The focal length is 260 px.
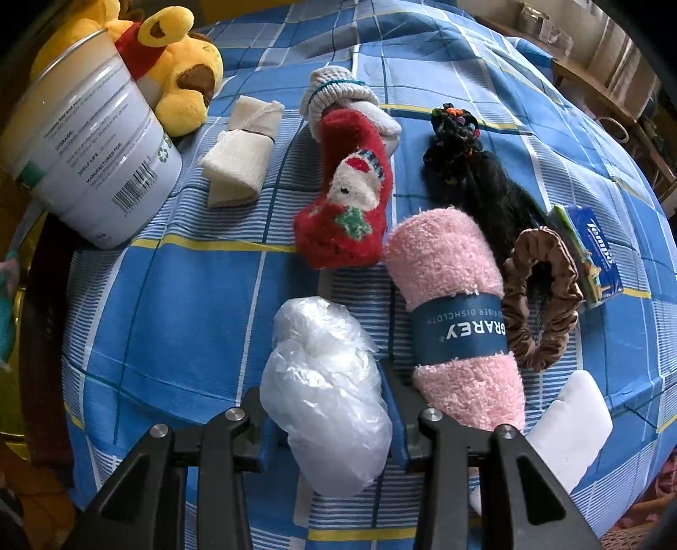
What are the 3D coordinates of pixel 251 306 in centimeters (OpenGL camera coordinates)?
(-4.5, -0.6, -14.0)

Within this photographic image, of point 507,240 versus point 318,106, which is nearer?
point 507,240

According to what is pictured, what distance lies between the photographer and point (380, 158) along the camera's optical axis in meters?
0.112

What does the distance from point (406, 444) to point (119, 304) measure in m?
0.200

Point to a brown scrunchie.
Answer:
(546, 296)

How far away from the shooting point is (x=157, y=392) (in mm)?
123

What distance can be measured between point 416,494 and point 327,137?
0.196 metres

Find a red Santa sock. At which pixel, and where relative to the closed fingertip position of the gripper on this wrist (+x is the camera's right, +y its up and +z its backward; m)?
(351,203), offset (0.007, 0.076, 0.023)

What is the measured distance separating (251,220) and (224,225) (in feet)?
0.064

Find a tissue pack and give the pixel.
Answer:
(592,250)

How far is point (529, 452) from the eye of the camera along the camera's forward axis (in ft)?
0.169

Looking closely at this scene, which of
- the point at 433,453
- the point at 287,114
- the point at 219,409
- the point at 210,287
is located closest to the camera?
the point at 433,453

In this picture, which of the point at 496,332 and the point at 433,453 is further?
the point at 496,332

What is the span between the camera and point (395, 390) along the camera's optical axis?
0.297 feet

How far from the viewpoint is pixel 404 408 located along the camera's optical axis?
0.081 metres

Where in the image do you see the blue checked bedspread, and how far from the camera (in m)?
(169, 296), 0.144 m

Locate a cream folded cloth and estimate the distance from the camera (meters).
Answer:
[241,152], 0.151 meters

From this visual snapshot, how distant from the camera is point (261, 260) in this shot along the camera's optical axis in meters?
0.148

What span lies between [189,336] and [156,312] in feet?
0.111

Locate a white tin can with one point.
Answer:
(89, 148)

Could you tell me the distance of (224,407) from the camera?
0.395 ft

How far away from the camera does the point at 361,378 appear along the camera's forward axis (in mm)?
88

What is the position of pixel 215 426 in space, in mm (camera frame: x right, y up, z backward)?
(-37, -42, -69)
